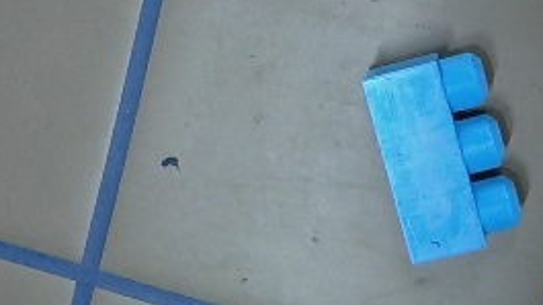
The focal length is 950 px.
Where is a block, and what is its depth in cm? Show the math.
Location: (435, 142)
Opposite edges: (418, 59), (469, 251)
Size in the image = √((469 − 418)² + (251 − 59)²) = 199 px
Real size ≈ 9.7 cm
Distance from the camera = focal length × real size ÷ size in the image = 950 × 9.7 ÷ 199 = 46.3 cm
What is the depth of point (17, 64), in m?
0.496
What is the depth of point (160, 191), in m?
0.500
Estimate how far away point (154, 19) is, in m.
0.489
